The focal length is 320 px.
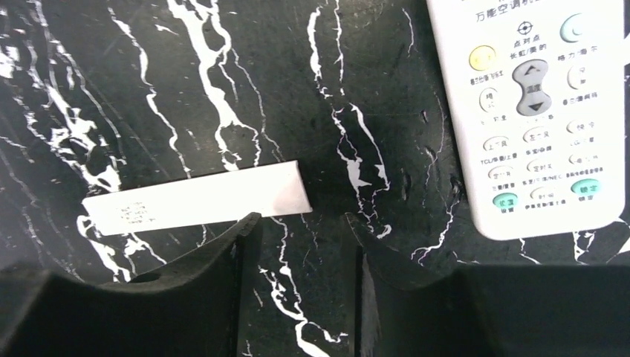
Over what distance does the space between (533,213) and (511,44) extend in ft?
0.207

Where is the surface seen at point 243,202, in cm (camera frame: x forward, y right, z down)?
(17.9, -4.0, 1.2)

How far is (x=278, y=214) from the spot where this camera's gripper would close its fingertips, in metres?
0.030

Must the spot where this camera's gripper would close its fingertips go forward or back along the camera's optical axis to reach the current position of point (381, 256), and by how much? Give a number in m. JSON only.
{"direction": "back", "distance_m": 0.057}

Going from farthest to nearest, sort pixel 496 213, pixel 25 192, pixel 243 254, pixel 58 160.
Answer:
pixel 25 192 → pixel 58 160 → pixel 496 213 → pixel 243 254

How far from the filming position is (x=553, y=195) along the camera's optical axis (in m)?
0.115

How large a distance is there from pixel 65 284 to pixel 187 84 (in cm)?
14.0

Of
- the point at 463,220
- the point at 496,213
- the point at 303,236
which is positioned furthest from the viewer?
the point at 303,236

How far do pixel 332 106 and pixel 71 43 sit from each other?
0.138m

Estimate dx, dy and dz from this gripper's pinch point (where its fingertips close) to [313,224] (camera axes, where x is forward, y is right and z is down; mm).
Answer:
(25, 7, 6)

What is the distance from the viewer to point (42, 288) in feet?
0.107

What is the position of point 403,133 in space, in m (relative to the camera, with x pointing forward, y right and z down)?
(0.141, 0.038, -0.021)

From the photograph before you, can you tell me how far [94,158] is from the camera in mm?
194

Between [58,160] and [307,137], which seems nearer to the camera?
[307,137]

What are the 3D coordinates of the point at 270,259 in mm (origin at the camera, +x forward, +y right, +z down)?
(194, -27, 47)

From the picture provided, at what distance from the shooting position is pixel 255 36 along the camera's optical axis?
0.454 ft

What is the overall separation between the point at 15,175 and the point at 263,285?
0.187m

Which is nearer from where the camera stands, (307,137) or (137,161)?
(307,137)

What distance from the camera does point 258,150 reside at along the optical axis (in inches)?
6.40

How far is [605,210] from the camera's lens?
0.113 meters

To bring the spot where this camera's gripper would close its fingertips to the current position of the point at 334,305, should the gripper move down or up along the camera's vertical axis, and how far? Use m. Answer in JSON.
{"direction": "down", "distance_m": 0.058}

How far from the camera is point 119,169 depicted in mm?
193

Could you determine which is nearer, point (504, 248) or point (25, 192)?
point (504, 248)

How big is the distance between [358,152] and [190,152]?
0.091 metres

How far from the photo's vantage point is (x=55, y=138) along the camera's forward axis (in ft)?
0.639

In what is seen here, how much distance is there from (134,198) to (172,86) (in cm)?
8.1

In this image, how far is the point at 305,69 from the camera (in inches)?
5.48
